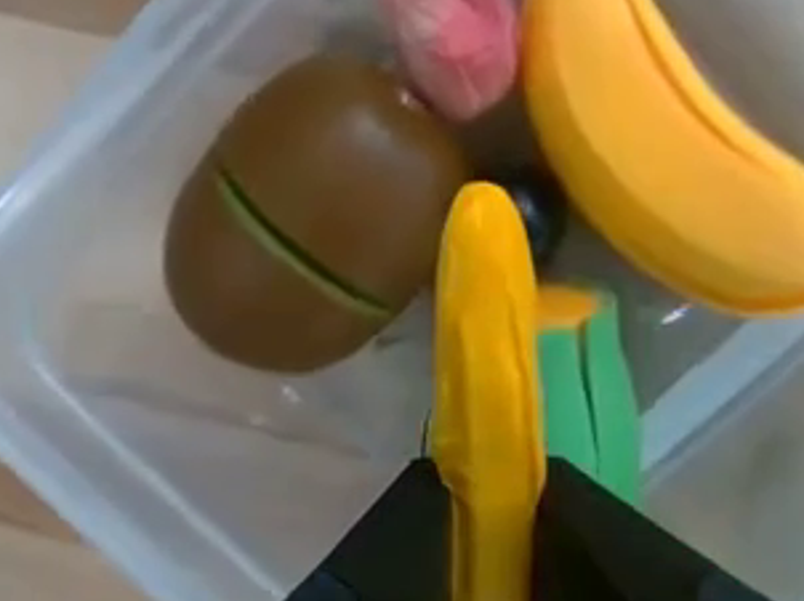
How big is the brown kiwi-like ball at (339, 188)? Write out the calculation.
Real span ≈ 6.3 cm
Edges: (195, 333), (421, 108)
Span in the image = √((421 - 195)² + (333 - 108)²) = 319 px
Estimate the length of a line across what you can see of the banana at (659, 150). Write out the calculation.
Real span ≈ 3.5 cm
Edges: (584, 217), (721, 98)
Span in the image = √((721 - 584)² + (217 - 98)²) = 181 px
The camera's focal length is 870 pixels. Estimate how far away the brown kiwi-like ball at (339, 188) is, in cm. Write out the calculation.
Depth = focal length × real span / span in the image = 870 × 6.3 / 319 = 17.2 cm
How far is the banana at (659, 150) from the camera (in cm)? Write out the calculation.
Depth = focal length × real span / span in the image = 870 × 3.5 / 181 = 16.8 cm
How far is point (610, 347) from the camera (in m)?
0.17
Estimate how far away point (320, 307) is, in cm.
16.8
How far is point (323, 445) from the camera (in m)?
0.23
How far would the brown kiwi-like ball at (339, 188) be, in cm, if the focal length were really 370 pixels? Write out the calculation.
Depth = focal length × real span / span in the image = 370 × 6.3 / 319 = 7.3 cm
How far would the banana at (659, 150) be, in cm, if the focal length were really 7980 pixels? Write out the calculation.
Depth = focal length × real span / span in the image = 7980 × 3.5 / 181 = 154.3 cm
